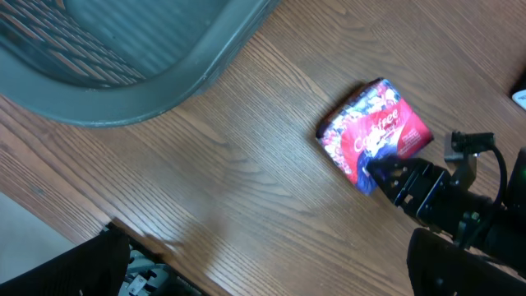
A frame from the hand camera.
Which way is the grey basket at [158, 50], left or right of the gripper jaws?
Left
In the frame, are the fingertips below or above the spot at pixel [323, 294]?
Above
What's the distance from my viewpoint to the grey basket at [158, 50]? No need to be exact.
About 0.39m
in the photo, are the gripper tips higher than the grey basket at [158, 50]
No
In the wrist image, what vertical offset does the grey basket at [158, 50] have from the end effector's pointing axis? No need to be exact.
Up 0.03m
